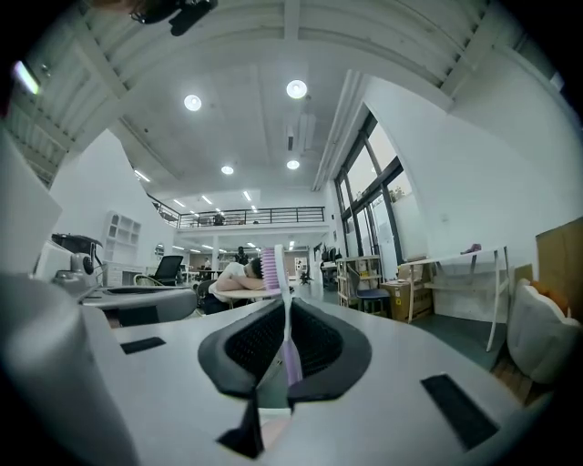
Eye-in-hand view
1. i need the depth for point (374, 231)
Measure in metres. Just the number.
3.195
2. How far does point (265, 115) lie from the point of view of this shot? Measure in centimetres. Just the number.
361.6
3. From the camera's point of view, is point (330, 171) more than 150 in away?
Yes.
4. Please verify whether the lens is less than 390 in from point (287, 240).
Yes.
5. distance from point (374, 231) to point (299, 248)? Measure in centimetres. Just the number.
387.3
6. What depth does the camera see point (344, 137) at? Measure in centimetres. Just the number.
352.6
